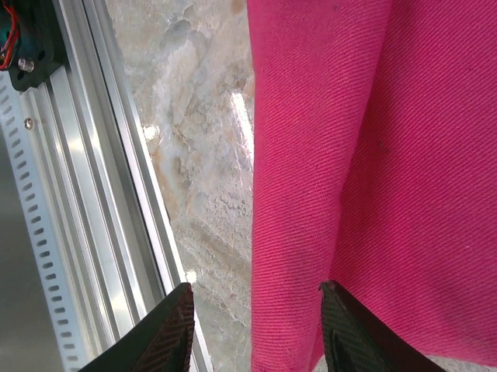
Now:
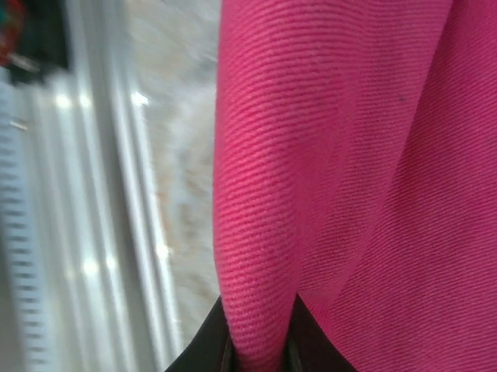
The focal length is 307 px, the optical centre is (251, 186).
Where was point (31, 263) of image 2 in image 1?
[51, 253]
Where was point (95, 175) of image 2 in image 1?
[97, 153]
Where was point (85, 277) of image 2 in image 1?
[98, 253]
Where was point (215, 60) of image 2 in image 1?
[183, 19]
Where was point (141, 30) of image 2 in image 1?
[120, 12]
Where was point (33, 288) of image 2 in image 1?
[55, 276]
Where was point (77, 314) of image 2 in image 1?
[95, 291]
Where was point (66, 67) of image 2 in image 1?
[62, 63]
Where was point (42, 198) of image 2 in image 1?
[54, 188]
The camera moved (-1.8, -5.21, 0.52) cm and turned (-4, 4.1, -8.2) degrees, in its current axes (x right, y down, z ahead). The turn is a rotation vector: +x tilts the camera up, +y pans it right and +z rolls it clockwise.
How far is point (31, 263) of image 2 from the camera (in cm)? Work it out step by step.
Same point in image 1: (51, 253)
Lens distortion: small
Corrected for the turn = (51, 253) rotated by (4, -4.1, 8.2) degrees = (14, 202)
Shift in y = 202 − 263 = -61 px
Pixels from centre = 202 − 186 = 16 px
Depth = (focal length × move down − pixels from centre × move ahead) / shift = (307 × (-5.21) − 16 × 0.52) / (-61) = (-1599.47 − 8.32) / (-61) = -1607.79 / (-61) = 26.4 cm
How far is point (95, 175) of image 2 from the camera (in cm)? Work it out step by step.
Same point in image 1: (97, 153)
Lens distortion: small
Corrected for the turn = (97, 153) rotated by (4, -4.1, 8.2) degrees = (75, 105)
Shift in y = 105 − 175 = -70 px
Pixels from centre = 105 − 186 = -81 px
Depth = (focal length × move down − pixels from centre × move ahead) / shift = (307 × (-5.21) − (-81) × 0.52) / (-70) = (-1599.47 − (-42.12)) / (-70) = -1557.35 / (-70) = 22.2 cm
